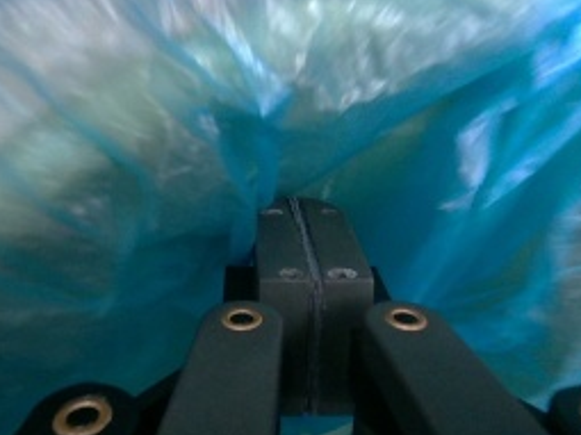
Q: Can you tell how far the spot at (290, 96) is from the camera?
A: 14.1 centimetres
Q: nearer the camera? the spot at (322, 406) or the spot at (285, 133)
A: the spot at (322, 406)
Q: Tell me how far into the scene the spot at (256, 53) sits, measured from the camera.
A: 13.9 centimetres
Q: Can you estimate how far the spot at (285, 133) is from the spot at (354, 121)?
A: 2.1 centimetres
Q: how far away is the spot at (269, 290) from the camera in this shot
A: 8.1 centimetres
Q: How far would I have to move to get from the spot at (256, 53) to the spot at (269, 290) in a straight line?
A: 8.2 centimetres
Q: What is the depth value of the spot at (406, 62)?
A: 14.6 centimetres
